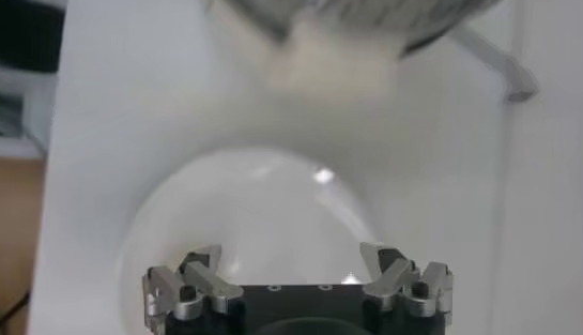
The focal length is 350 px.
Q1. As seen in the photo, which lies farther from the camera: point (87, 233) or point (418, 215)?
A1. point (418, 215)

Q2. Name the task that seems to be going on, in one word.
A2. Manipulation

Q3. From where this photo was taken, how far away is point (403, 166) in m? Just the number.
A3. 0.482

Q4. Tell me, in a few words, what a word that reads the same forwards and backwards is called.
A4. A palindrome

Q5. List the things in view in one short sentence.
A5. A metal gripper, a round white dish, a white surface, a blurry pale block-like object and part of a dark-rimmed grey object are in view.

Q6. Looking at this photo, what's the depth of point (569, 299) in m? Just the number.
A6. 0.500

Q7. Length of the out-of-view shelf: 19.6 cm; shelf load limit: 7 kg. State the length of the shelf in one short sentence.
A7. The shelf is 19.6 cm long.

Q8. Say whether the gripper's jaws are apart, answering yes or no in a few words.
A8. Yes, they are apart.

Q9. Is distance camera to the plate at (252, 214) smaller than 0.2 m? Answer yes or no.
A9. no

